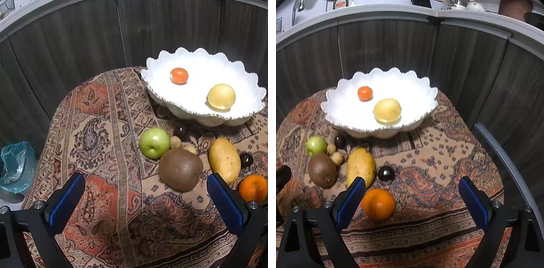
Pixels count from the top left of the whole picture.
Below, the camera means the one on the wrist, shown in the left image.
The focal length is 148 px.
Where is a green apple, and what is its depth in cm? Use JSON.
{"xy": [155, 142], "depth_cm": 21.4}
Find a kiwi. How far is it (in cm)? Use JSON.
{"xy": [181, 169], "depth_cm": 17.7}
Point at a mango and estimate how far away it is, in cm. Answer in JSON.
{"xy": [224, 161], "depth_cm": 19.1}
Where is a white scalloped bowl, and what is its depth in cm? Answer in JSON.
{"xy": [195, 115], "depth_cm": 22.2}
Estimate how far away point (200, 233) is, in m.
0.15
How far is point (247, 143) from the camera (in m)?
0.24
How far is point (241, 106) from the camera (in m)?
0.28
